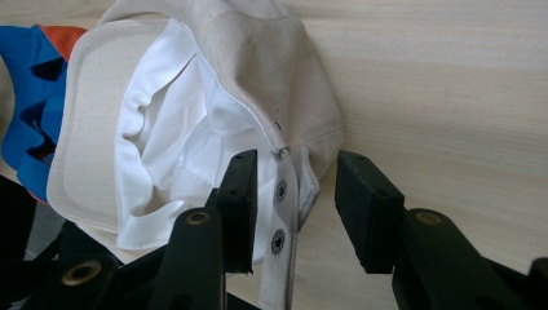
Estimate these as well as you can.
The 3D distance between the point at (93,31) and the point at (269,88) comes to 21.8 cm.
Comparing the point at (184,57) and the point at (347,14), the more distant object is the point at (184,57).
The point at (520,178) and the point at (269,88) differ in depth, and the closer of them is the point at (269,88).
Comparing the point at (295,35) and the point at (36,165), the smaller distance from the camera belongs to the point at (295,35).
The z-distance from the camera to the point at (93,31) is 24.3 cm.
